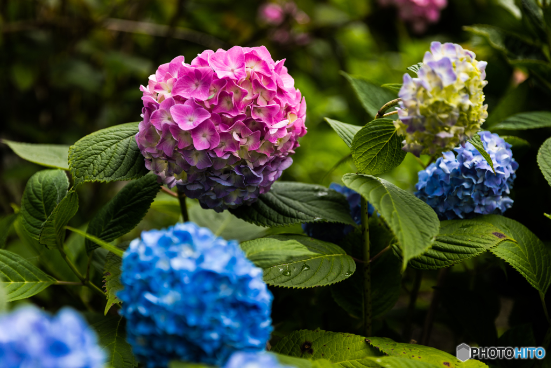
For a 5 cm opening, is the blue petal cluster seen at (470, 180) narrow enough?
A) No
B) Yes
A)
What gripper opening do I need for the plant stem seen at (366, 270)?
0.7 cm
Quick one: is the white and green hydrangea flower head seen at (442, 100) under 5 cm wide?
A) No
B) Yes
A)
